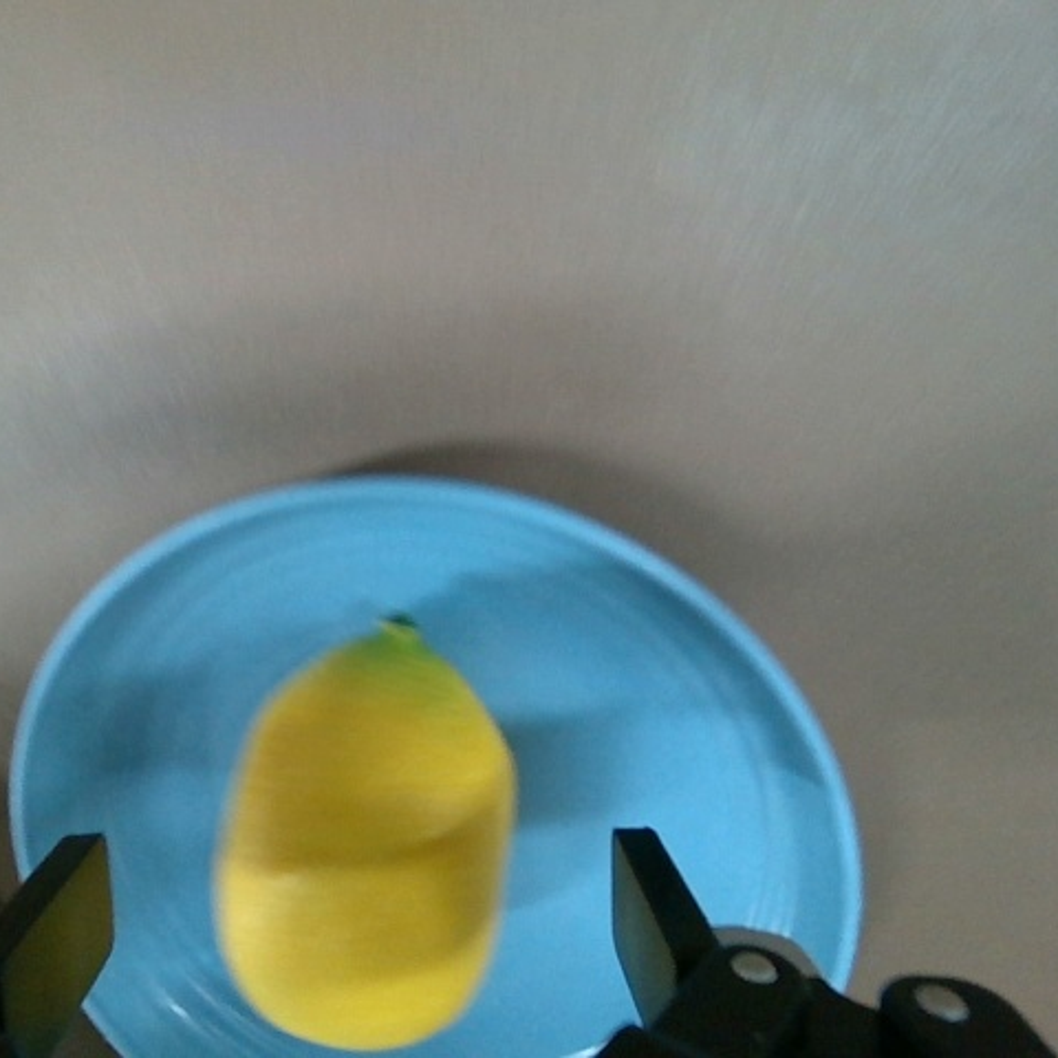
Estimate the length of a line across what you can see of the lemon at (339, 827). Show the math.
Actual size ≈ 6.0 cm
Opposite edges: (230, 809), (506, 855)
Size in the image = √((506 - 230)² + (855 - 809)²) = 280 px
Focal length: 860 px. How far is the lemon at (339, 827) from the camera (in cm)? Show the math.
Depth = focal length · actual size / size in the image = 860 · 6.0 / 280 = 18.4 cm
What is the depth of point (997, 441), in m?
0.18
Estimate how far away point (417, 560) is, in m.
0.20
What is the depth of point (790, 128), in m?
0.17
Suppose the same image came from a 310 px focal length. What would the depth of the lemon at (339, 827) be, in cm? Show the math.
Depth = focal length · actual size / size in the image = 310 · 6.0 / 280 = 6.6 cm
